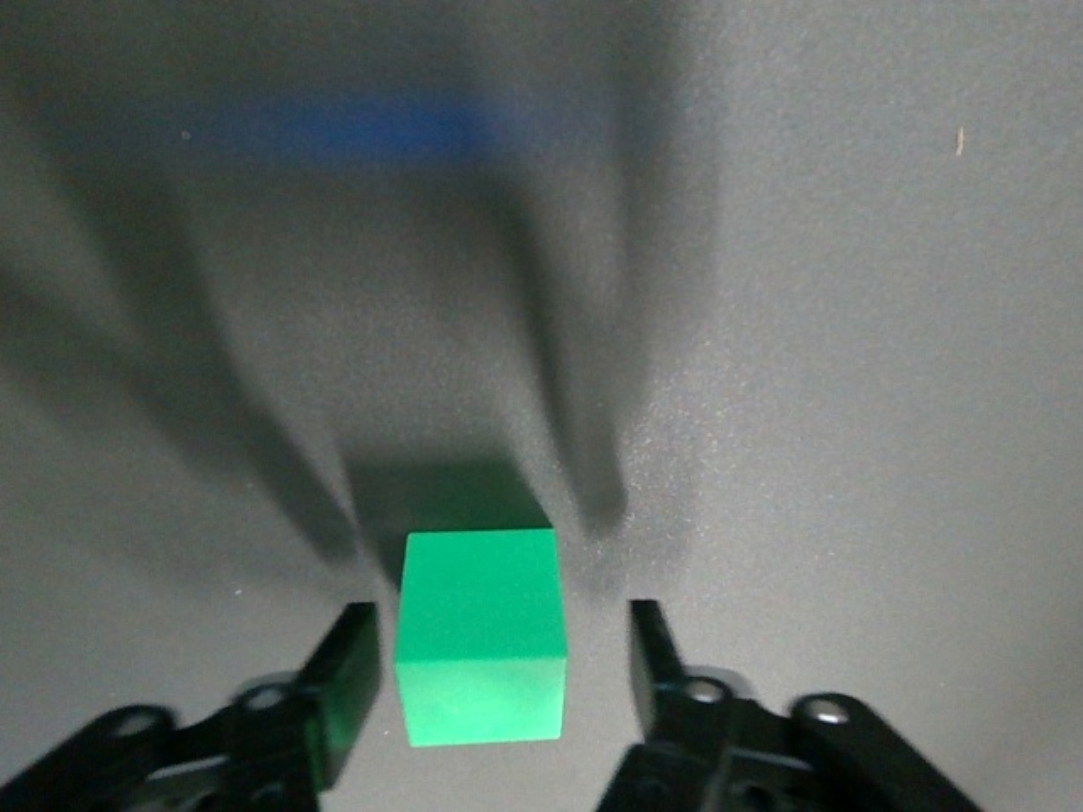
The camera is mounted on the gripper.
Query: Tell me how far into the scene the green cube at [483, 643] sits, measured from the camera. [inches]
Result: 5.3
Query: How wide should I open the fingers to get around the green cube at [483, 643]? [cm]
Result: 3.4
